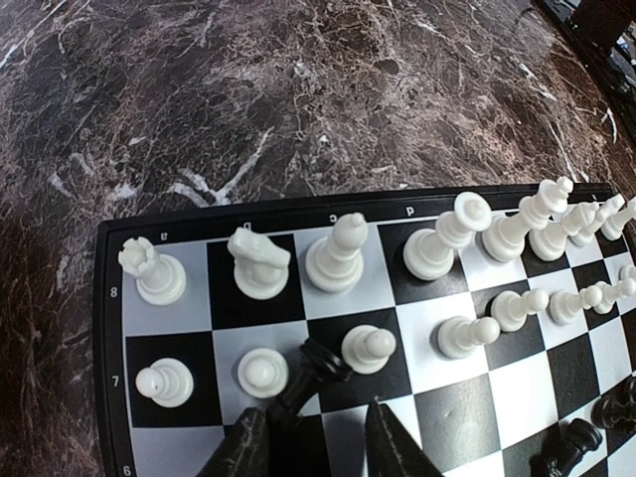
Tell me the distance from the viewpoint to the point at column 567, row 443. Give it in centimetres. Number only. 8.8
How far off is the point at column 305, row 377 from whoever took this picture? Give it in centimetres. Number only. 9.7
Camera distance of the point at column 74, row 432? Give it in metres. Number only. 0.099
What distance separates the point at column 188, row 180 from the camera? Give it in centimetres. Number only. 14.7
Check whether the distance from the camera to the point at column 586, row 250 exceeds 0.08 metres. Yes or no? Yes
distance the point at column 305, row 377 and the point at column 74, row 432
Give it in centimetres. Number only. 10.0
